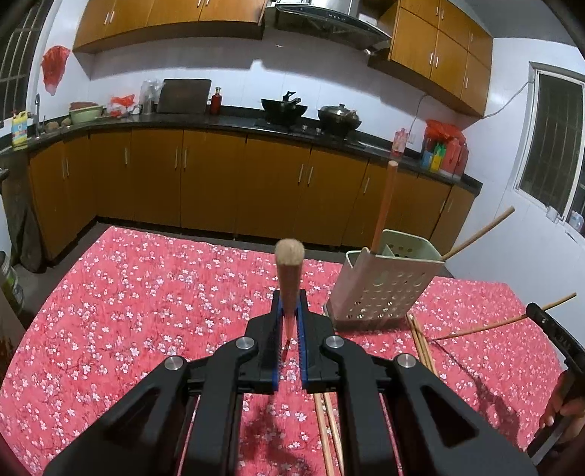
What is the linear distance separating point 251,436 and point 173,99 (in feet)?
6.480

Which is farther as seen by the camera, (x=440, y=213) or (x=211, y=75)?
(x=440, y=213)

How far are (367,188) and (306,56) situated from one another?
3.794 ft

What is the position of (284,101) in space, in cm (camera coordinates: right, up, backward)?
(-4.8, 84.4, -126.2)

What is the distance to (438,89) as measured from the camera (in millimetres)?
1336

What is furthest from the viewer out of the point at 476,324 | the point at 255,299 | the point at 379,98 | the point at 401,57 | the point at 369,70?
the point at 379,98

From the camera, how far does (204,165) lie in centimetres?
124.6

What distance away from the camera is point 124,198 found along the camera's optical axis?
1.269 meters

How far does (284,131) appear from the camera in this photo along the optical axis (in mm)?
1255

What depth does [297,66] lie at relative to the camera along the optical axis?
1.437 m

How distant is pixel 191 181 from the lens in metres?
1.286

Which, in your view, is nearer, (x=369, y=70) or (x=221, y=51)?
(x=221, y=51)

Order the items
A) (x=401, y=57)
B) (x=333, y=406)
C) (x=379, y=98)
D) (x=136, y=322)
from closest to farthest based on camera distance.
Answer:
(x=333, y=406) → (x=136, y=322) → (x=401, y=57) → (x=379, y=98)

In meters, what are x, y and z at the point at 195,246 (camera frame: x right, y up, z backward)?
(-0.181, -0.016, -0.404)

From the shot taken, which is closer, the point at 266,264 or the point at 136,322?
the point at 136,322

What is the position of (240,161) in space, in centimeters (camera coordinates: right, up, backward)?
(-30.2, 44.2, -126.7)

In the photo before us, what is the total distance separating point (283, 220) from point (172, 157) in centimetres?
81.7

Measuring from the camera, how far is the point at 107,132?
100.8cm

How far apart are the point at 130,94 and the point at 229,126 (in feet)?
3.848

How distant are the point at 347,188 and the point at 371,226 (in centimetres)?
36.9

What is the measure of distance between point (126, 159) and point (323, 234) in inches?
56.15

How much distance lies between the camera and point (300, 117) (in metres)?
1.654

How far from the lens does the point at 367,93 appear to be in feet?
5.210
